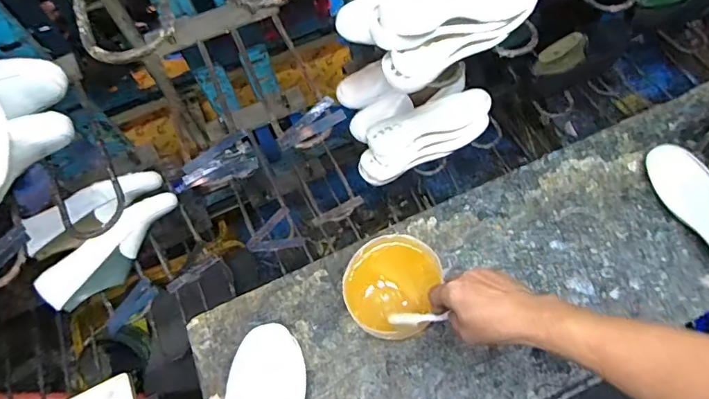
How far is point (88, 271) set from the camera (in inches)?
31.68

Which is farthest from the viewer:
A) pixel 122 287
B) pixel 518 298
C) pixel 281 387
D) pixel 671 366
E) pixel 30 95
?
pixel 122 287

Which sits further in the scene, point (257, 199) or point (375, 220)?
point (375, 220)

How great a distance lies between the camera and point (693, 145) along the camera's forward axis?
84.9 cm

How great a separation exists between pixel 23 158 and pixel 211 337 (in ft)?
1.299

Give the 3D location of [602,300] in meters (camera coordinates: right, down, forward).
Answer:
(0.387, 0.155, 0.756)

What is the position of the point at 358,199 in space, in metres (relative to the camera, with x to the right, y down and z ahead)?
(0.008, -0.003, 0.842)

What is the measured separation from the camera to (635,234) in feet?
2.618

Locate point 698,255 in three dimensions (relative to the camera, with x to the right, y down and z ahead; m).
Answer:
(0.546, 0.088, 0.762)

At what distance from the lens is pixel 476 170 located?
1.620 metres

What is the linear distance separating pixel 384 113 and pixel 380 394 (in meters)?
0.455

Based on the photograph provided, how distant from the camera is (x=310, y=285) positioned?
0.823m

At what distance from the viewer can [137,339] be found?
123.3 cm

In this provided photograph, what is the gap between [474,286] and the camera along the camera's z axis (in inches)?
22.35

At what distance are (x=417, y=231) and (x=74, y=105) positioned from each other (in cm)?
63.2

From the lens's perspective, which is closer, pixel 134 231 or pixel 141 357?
pixel 134 231

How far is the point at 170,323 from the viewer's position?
43.49 inches

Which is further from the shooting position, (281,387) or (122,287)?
(122,287)

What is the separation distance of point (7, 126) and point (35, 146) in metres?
0.035

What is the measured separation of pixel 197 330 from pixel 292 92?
46.2cm

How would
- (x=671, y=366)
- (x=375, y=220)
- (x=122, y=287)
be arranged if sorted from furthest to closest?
(x=375, y=220) > (x=122, y=287) > (x=671, y=366)

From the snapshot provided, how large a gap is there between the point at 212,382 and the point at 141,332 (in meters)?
0.556

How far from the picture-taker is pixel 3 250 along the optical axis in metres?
0.563
